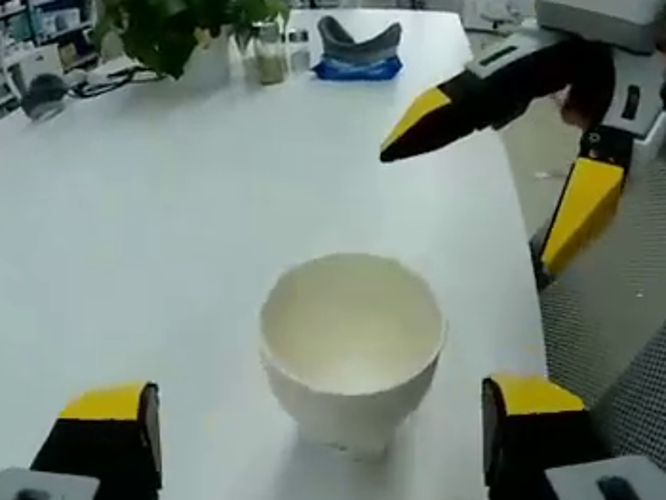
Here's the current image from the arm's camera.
Less than 13 cm from the camera: is that where the point at [427, 137] is? (yes/no)
no
Which has the larger depth value, the point at [394, 217] or the point at [176, 14]?
the point at [176, 14]
How far is the point at [351, 103] from where the picture was taken? In cm, please.
64.2 cm
between the point at [568, 250] and the point at [54, 246] which is further from camera
the point at [54, 246]
